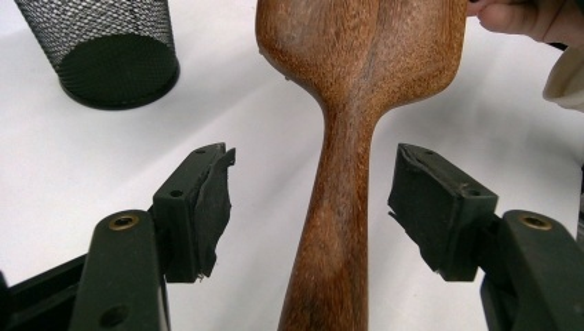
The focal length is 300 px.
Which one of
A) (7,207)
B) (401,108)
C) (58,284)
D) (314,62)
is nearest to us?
(58,284)

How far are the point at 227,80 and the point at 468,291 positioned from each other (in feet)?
0.733

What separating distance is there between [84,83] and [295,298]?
0.651 feet

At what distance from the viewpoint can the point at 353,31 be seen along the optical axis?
10.8cm

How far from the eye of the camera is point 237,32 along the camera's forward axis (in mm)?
284

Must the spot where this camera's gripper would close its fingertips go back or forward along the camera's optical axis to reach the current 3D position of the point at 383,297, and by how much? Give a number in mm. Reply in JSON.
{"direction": "forward", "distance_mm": 54}

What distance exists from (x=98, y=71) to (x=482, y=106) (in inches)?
12.37

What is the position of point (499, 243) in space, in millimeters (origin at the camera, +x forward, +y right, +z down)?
(68, 47, 18)

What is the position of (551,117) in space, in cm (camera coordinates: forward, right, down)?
(28.6, 25.0, -4.6)

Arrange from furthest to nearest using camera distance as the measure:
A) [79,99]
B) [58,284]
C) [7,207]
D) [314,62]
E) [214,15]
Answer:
1. [214,15]
2. [79,99]
3. [7,207]
4. [314,62]
5. [58,284]

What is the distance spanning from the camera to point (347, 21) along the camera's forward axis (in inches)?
4.23

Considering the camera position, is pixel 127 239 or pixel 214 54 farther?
pixel 214 54

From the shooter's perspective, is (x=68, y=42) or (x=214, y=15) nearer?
(x=68, y=42)

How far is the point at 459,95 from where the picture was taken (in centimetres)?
28.3

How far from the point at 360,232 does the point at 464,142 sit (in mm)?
198

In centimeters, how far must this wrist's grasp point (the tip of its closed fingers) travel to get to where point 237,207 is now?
8.6

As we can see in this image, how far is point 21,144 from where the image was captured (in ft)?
0.600

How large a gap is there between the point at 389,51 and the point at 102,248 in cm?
10.5

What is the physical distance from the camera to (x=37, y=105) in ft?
0.661

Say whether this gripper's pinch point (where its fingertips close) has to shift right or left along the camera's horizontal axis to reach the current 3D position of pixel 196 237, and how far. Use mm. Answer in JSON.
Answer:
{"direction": "left", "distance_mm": 34}

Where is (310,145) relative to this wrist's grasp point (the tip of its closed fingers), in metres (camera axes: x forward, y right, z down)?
(0.108, 0.004, -0.017)

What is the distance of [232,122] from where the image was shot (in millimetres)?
220

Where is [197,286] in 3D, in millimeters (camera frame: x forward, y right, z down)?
(154, -49, 62)

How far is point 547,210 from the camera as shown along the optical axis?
0.719ft

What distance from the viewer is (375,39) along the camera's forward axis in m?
0.108

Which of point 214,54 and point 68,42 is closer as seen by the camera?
point 68,42

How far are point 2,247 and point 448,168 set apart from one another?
205mm
